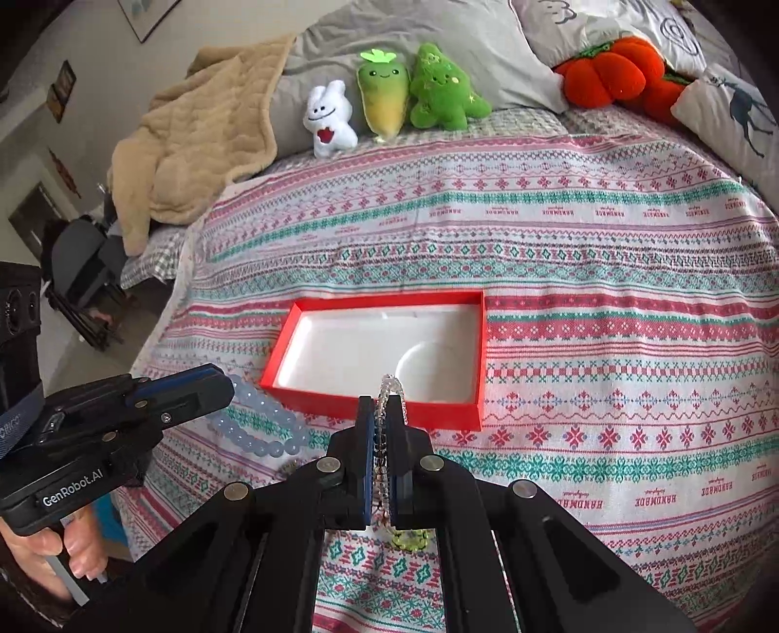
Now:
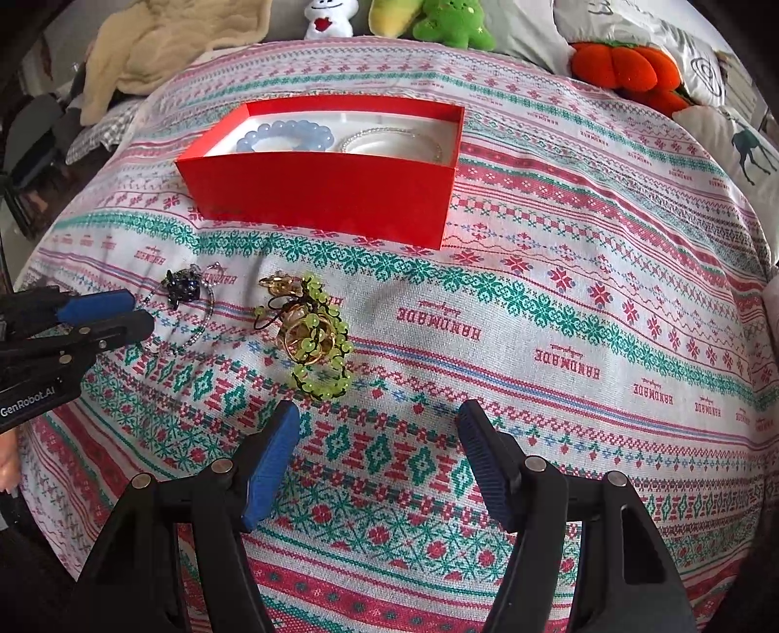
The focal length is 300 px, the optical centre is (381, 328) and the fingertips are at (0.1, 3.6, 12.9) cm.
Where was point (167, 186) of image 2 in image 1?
[251, 380]
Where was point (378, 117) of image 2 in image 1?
[412, 312]
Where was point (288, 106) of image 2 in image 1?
[333, 304]
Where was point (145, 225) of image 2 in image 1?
[246, 420]
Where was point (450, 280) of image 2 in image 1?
[487, 468]
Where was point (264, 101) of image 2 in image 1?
[310, 299]
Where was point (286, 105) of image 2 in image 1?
[331, 303]
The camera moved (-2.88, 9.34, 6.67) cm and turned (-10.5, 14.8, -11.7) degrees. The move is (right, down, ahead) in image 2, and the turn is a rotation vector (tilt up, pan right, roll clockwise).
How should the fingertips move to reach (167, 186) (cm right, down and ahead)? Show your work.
Match in image 1: (251, 380)
Lens distortion: too large to triangulate
Depth by eye: about 19.4 cm
Right of the camera: about -19.0 cm
Down from the camera: about -12.7 cm
From the fingertips = (right, down, depth) - fingertips = (-19.0, -12.7, 19.4) - (0.1, 3.6, 12.9) = (-19.1, -16.3, 6.5) cm
Between the fingers? no
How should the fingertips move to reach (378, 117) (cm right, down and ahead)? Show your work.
Match in image 1: (412, 312)
Lens distortion: too large to triangulate
Depth by eye: about 17.9 cm
Right of the camera: about -0.2 cm
Down from the camera: about -15.4 cm
From the fingertips = (right, down, depth) - fingertips = (-0.2, -15.4, 17.9) - (0.1, 3.6, 12.9) = (-0.3, -19.0, 5.0) cm
Between the fingers? no
